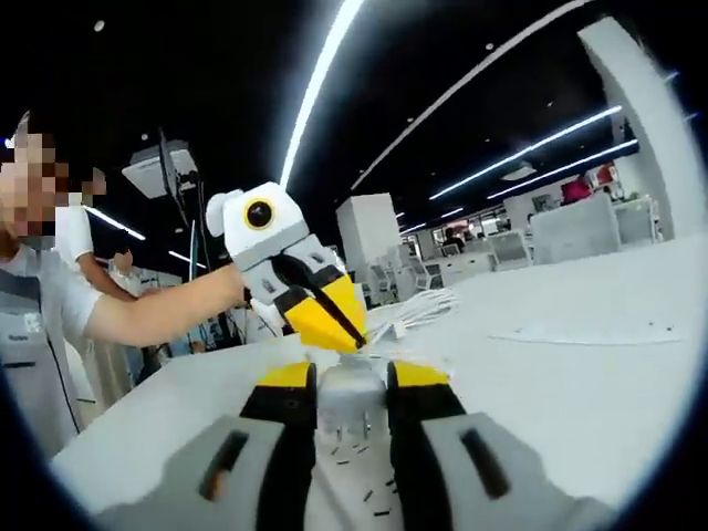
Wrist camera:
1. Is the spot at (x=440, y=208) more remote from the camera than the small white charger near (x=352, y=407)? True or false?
true
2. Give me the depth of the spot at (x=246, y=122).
~2.176 meters
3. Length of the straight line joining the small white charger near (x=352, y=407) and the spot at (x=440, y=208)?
~5.838 meters
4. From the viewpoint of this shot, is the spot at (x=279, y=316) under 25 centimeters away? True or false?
true
